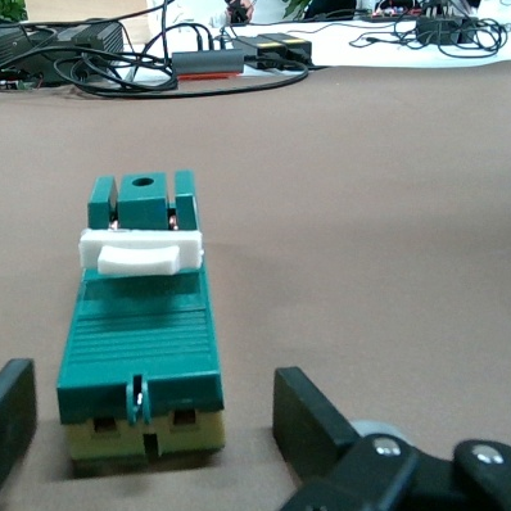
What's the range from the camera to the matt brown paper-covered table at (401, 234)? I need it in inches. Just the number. 10
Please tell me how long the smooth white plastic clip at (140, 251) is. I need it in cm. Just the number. 4
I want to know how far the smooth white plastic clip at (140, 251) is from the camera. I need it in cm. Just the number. 15
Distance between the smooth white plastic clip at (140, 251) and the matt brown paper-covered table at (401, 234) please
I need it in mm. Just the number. 150
